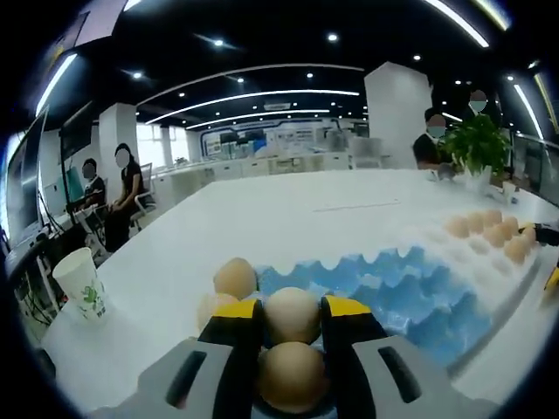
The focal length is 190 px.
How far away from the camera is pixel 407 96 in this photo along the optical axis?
88.80 inches

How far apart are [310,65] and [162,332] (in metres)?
4.252

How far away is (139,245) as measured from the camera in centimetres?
30.5

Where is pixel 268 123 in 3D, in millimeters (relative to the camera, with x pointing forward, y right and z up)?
(4895, -532, 2584)

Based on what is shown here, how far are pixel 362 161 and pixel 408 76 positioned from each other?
2.077 meters

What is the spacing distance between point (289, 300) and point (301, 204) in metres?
0.380

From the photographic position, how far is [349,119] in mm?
4694

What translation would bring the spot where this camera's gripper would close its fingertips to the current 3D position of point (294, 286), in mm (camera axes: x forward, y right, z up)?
(40, 10, -18)

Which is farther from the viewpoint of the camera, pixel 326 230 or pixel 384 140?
pixel 384 140

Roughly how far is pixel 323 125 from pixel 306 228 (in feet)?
17.320

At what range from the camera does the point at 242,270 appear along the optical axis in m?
0.154

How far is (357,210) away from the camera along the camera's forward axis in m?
0.401

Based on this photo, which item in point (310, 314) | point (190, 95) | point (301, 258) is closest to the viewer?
point (310, 314)

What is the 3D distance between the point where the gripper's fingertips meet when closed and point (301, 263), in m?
0.055

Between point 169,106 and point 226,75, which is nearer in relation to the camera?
point 226,75

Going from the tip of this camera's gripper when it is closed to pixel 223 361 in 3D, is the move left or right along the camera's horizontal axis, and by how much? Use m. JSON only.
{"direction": "left", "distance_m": 0.019}

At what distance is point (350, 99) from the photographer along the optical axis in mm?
4417

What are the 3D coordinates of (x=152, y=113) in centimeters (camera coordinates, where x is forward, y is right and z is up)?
(357.3, -374.7, 278.5)

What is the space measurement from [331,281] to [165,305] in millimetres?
188

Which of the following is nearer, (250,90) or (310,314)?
(310,314)

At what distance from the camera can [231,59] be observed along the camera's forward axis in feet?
8.143

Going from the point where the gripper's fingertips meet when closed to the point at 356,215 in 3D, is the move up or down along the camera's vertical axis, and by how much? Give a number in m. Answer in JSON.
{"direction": "up", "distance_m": 0.046}

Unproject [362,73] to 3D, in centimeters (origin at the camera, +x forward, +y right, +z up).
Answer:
(315.0, 177.1, 325.3)

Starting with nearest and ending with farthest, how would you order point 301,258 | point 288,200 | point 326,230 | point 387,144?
point 301,258 → point 326,230 → point 288,200 → point 387,144

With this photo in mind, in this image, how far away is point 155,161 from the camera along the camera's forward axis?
4.333 meters

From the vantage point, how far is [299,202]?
0.485 m

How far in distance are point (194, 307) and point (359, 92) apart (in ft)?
18.303
